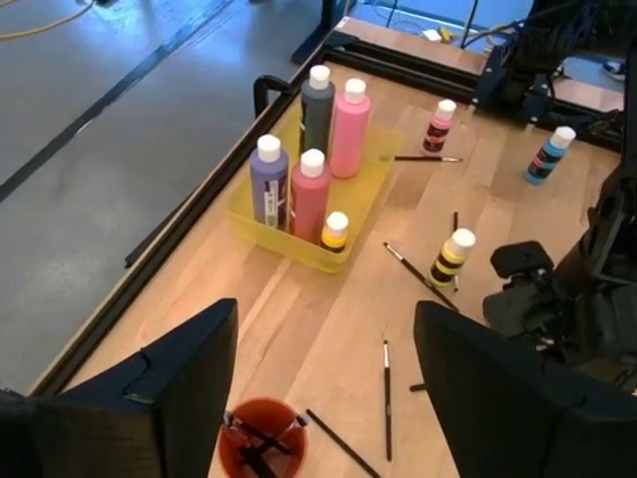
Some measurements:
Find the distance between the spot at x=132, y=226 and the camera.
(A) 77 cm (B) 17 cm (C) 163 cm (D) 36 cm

(C) 163 cm

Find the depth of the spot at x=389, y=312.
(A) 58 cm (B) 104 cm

(A) 58 cm

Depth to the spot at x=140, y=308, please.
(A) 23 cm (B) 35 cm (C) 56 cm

(C) 56 cm

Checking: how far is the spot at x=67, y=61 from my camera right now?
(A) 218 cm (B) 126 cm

(A) 218 cm

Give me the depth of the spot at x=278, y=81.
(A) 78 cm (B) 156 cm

(A) 78 cm

